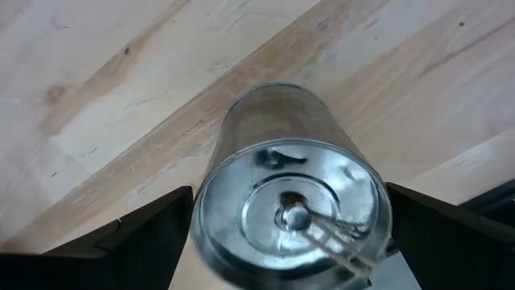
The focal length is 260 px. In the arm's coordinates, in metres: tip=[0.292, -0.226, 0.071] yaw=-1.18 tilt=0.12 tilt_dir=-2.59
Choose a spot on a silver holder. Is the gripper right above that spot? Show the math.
Silver holder: at (290, 185)
Spot straight below the gripper: (283, 193)
Gap right in the picture ≈ 0.000 m
Gap up in the picture ≈ 0.012 m
Picture right, in the arm's axes = (cos(yaw), sin(yaw)) = (cos(-1.18), sin(-1.18)) = (0.381, -0.925)
Picture up, in the arm's axes = (-sin(yaw), cos(yaw)) = (0.925, 0.381)
Move = gap right × picture right + gap up × picture up = 0.000 × (0.381, -0.925) + 0.012 × (0.925, 0.381) = (0.011, 0.005) m
New position = tip + move = (0.292, -0.226) + (0.011, 0.005) = (0.303, -0.221) m
Length of the move = √(0.011² + 0.005²) = 0.012 m
Lined up (within 0.02 m)? 0.012 < 0.02, so yes
